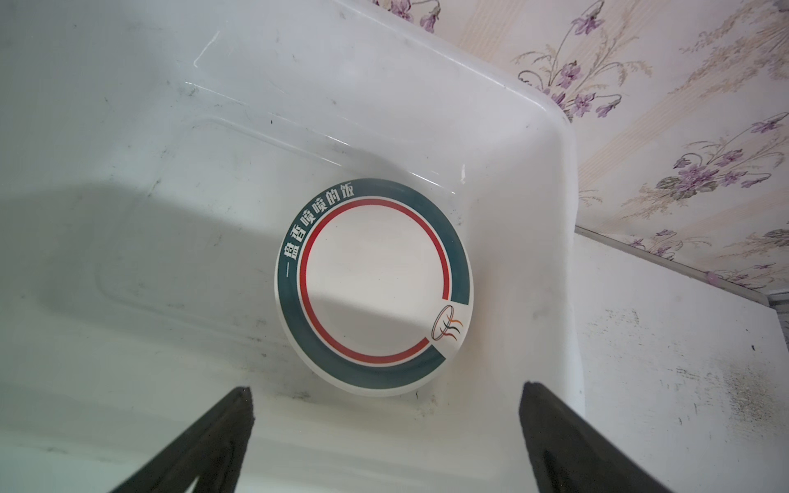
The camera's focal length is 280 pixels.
the teal-banded plate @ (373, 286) sideways correction (inches) ... left: 0.5
lens-to-teal-banded plate distance (inches) ... 9.9
